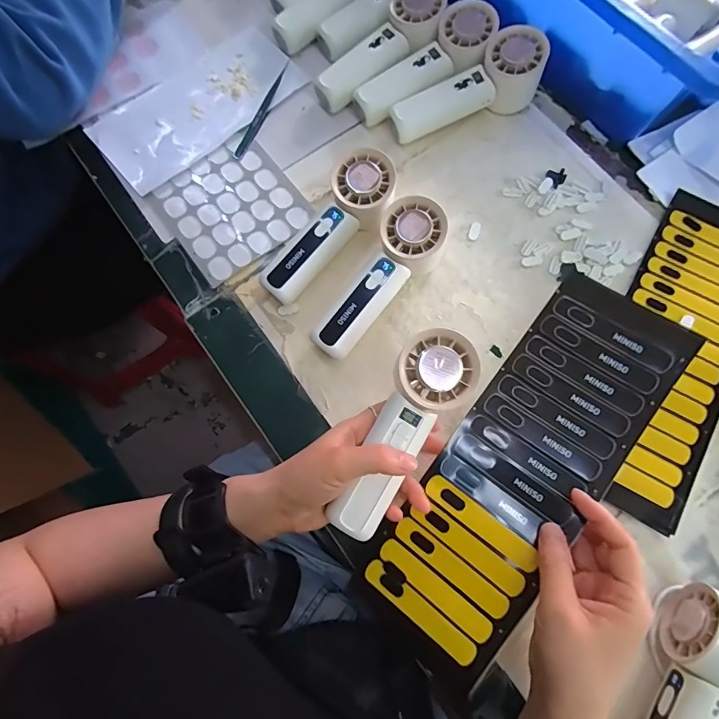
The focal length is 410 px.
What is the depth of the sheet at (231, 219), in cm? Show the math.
Opposite edges: (181, 244), (281, 171)
Actual span across the line of sight ≈ 12.5 cm
Span in the image = √((281 - 181)² + (244 - 171)²) = 124 px
Depth = focal length · actual span / span in the image = 410 · 12.5 / 124 = 41.3 cm
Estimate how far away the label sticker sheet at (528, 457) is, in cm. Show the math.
Opposite edges: (638, 304), (407, 641)
Actual span across the line of sight ≈ 30.5 cm
Span in the image = √((638 - 407)² + (641 - 304)²) = 409 px
Depth = focal length · actual span / span in the image = 410 · 30.5 / 409 = 30.6 cm
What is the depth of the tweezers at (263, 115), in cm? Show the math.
Opposite edges: (288, 62), (234, 157)
Actual span across the line of sight ≈ 11.6 cm
Span in the image = √((288 - 234)² + (157 - 62)²) = 109 px
Depth = focal length · actual span / span in the image = 410 · 11.6 / 109 = 43.6 cm
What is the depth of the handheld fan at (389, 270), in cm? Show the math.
Opposite edges: (433, 200), (338, 359)
Actual span across the line of sight ≈ 16.5 cm
Span in the image = √((433 - 338)² + (359 - 200)²) = 185 px
Depth = focal length · actual span / span in the image = 410 · 16.5 / 185 = 36.6 cm
